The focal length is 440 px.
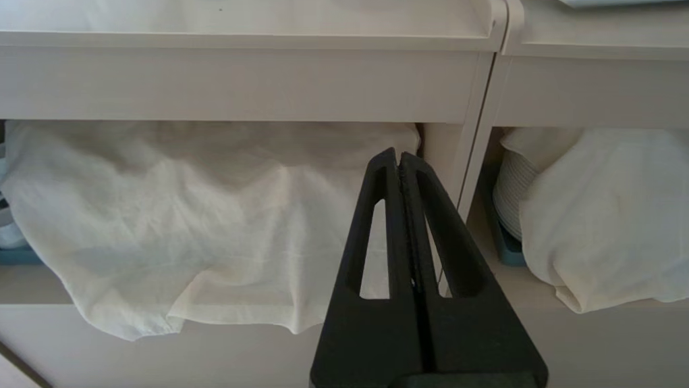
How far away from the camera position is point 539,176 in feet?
2.286

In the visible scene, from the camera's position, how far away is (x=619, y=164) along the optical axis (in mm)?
654

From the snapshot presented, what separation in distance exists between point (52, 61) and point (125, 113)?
0.267ft

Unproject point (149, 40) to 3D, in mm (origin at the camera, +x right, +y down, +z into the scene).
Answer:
(-189, -150, 426)

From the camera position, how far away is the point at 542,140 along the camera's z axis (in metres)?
0.686

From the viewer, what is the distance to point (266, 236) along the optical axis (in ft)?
2.424

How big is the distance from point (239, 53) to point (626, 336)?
2.880 feet

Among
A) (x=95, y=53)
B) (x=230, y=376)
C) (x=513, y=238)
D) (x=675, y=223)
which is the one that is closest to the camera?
(x=95, y=53)

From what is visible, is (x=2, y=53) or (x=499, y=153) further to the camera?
(x=499, y=153)

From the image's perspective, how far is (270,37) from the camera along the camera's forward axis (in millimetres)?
422

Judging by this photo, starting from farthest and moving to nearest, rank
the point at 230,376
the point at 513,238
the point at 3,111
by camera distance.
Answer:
the point at 230,376 → the point at 513,238 → the point at 3,111

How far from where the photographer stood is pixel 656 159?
0.647 metres

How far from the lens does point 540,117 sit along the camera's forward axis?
48.0 cm

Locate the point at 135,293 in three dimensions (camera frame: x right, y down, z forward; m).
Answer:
(-0.367, 0.174, 0.786)

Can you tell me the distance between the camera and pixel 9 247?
2.669 ft

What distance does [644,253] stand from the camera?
73.8 centimetres

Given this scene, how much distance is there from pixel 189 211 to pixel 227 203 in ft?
0.223

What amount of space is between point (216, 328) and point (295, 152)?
369mm

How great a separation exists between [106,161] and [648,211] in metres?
0.913

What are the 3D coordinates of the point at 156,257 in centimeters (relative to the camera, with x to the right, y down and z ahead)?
(-33.2, 11.0, 78.9)

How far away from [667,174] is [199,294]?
31.18 inches

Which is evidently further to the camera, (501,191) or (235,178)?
(501,191)

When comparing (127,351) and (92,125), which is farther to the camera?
(127,351)
